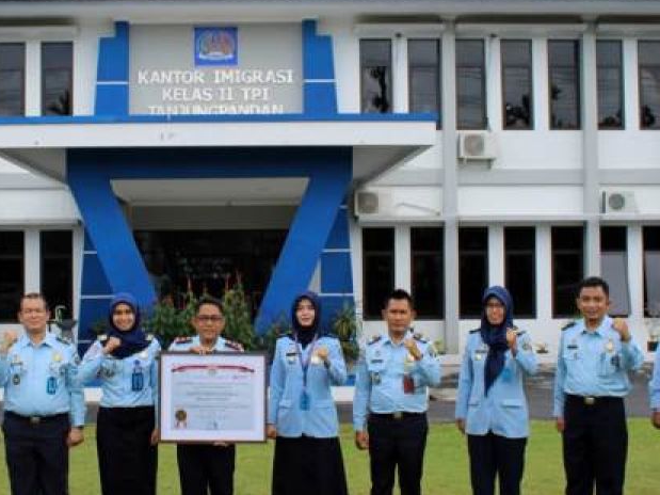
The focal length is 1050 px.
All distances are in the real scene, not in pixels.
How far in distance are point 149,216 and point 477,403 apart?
13.2 m

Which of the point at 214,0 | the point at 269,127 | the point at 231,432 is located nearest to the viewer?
the point at 231,432

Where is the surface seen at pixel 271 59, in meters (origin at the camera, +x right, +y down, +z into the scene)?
(-1.02, -3.27, 18.06)

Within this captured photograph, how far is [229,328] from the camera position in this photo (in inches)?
502

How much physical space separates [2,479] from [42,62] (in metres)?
11.4

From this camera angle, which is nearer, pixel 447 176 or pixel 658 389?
pixel 658 389

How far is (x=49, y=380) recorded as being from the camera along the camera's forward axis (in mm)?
5937

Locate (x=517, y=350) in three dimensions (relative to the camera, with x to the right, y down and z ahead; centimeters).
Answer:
(105, 58, 605)

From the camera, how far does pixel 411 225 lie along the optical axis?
1851 centimetres

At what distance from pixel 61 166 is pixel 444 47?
25.1 feet

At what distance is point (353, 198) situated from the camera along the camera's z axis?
1804cm

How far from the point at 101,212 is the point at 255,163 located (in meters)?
2.08

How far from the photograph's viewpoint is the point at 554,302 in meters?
18.9

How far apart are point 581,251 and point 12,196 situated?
10.0m

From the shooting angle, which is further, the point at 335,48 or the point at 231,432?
the point at 335,48

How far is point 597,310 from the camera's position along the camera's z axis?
20.3ft

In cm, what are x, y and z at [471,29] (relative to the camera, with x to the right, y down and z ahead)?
(246, -382, 1854)

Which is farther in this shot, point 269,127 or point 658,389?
point 269,127

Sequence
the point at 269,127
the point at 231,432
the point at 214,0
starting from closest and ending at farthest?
the point at 231,432 < the point at 269,127 < the point at 214,0

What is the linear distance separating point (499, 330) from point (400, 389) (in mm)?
661

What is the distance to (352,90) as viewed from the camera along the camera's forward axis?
18.3m

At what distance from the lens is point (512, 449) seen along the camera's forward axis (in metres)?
6.04

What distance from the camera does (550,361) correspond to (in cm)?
1765
